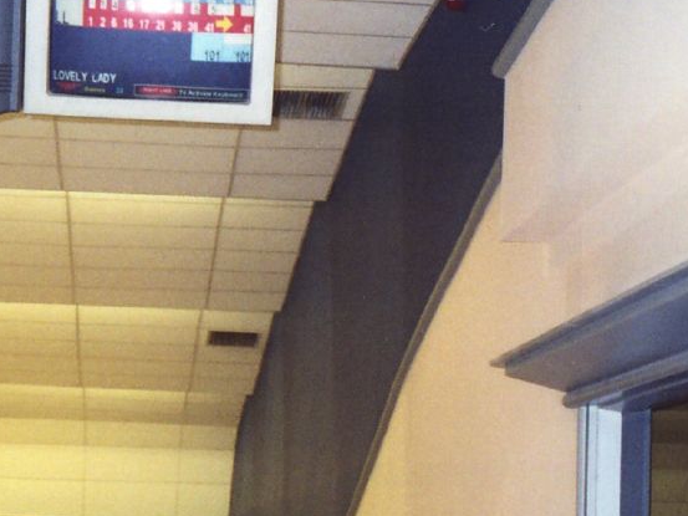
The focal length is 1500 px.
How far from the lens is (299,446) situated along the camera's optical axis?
8.74 m

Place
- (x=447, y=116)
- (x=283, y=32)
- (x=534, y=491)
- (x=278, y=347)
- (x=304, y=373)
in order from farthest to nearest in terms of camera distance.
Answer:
(x=278, y=347) > (x=304, y=373) > (x=283, y=32) > (x=447, y=116) > (x=534, y=491)

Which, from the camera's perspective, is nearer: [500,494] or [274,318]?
[500,494]

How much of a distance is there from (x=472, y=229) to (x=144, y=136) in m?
3.10

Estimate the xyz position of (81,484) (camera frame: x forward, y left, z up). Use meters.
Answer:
(14.20, 2.52, -2.18)

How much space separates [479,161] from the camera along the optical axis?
444 centimetres

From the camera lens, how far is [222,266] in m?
9.64

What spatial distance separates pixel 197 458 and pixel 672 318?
38.5 feet

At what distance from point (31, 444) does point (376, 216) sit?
27.5 feet

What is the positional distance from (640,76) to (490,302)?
162 centimetres

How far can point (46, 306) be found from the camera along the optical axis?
10.8m

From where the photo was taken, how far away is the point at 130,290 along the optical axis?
10075 millimetres

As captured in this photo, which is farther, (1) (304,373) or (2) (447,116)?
(1) (304,373)

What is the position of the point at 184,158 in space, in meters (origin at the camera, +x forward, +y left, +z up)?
(7.61, 0.81, 0.51)

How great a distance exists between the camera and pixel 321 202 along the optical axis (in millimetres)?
8412

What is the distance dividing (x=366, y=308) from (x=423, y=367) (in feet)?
3.94

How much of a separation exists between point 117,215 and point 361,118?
2446mm

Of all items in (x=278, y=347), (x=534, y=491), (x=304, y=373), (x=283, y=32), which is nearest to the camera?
(x=534, y=491)

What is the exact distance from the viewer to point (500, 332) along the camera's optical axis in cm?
428

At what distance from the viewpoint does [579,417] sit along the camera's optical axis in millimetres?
3714

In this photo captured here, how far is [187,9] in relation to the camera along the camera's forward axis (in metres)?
3.12

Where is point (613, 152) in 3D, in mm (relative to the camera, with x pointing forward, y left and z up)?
(3012, -528, 207)

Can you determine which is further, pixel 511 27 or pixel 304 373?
pixel 304 373
